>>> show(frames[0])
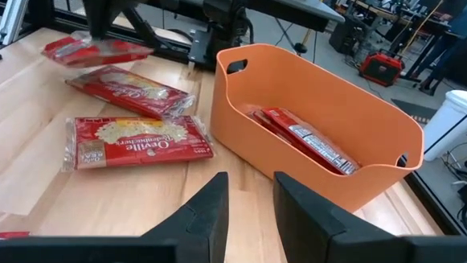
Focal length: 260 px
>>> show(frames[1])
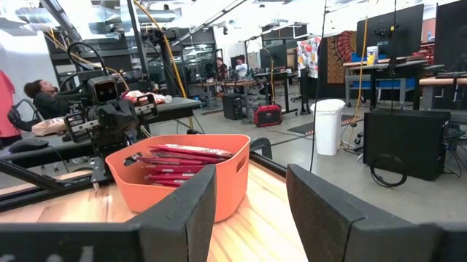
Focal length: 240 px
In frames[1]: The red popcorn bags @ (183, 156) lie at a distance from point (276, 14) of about two hundred ten inches.
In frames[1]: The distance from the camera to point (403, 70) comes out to ninety inches.
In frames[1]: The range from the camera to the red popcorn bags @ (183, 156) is nineteen inches.
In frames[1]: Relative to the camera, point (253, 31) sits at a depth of two hundred eight inches.
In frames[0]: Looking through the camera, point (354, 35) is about one hundred fifty-one inches away.
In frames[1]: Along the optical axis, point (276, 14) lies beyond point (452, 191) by one hundred thirty inches.
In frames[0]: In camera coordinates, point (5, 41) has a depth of seventeen inches.
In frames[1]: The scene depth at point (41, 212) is twenty-one inches.
